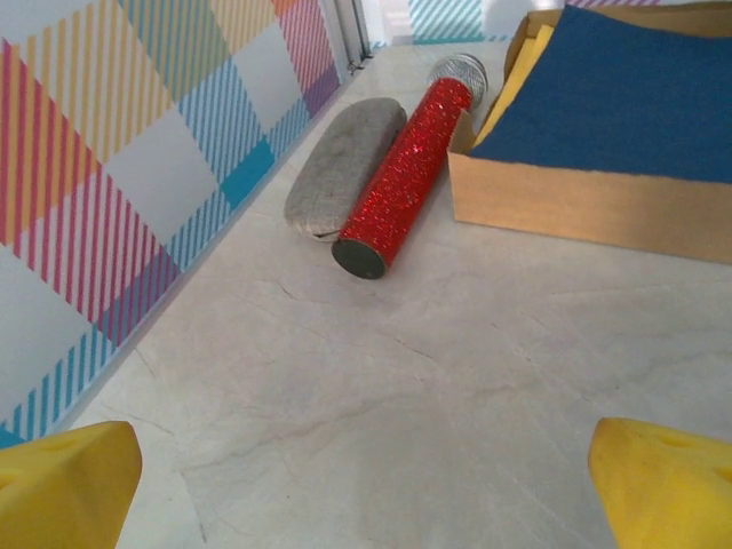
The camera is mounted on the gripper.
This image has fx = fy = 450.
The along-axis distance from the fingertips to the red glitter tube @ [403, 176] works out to 23.6cm.
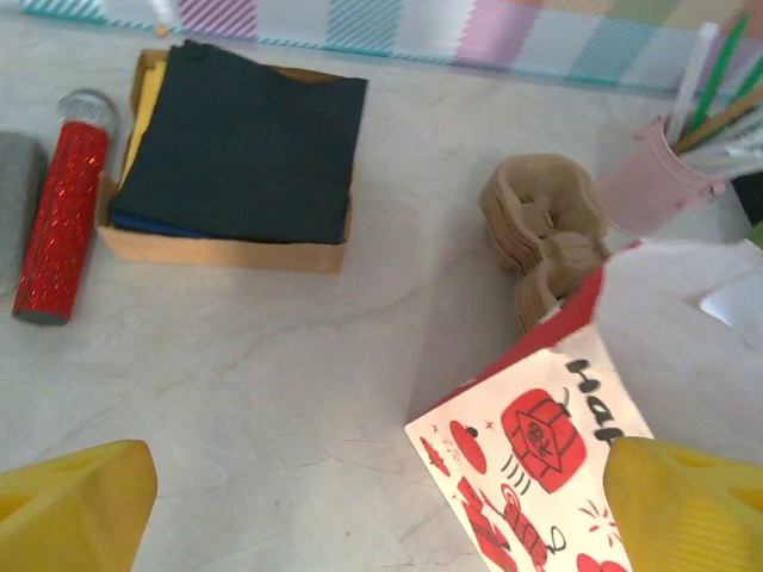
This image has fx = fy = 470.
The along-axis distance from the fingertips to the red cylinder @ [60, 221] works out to 30.8cm.
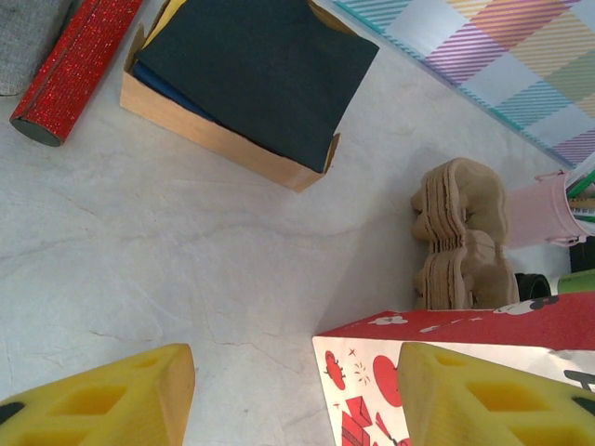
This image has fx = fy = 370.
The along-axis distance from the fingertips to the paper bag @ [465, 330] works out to 11.8cm.
